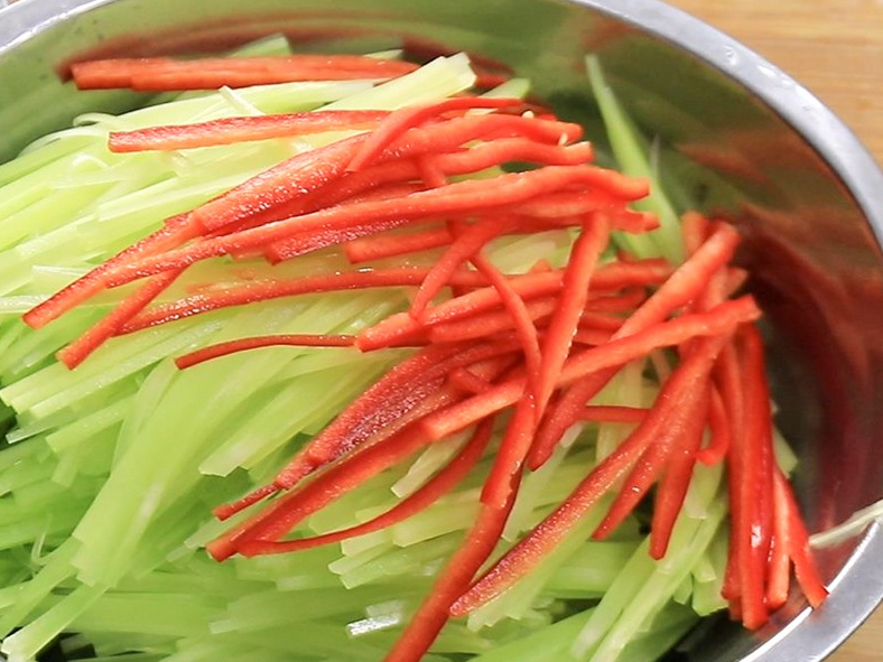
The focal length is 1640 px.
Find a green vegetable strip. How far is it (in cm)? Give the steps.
Position in the image: (635, 168)
Edges: (592, 54), (674, 262)
Size in the image = √((674 − 592)² + (262 − 54)²) = 224 px
Real size ≈ 4.5 cm
Depth = focal length × real size ÷ size in the image = 1640 × 4.5 ÷ 224 = 32.9 cm
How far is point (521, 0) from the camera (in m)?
0.32
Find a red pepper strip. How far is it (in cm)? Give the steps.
Position in the image: (407, 213)
Edges: (120, 271), (647, 184)
Size in the image = √((647 − 120)² + (271 − 184)²) = 534 px
Real size ≈ 8.9 cm
Depth = focal length × real size ÷ size in the image = 1640 × 8.9 ÷ 534 = 27.3 cm
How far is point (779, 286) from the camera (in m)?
0.33
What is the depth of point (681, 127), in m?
0.33
